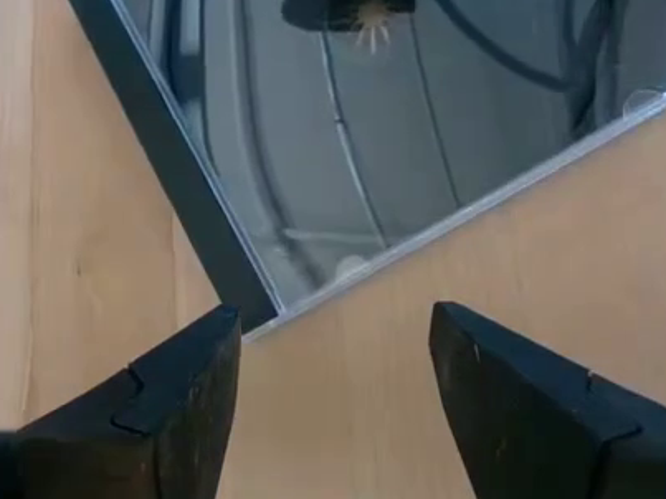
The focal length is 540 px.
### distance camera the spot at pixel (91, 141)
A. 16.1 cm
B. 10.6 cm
A.

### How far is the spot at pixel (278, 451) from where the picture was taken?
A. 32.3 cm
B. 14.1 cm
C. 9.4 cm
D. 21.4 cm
B.

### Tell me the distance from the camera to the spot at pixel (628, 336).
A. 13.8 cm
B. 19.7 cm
A.

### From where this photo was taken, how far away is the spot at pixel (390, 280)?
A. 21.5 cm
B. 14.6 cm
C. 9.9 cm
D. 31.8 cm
B.

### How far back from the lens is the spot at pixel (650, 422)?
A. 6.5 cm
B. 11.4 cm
A.

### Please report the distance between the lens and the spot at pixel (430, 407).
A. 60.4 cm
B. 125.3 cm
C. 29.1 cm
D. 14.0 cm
D.

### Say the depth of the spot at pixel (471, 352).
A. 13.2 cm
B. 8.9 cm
B.

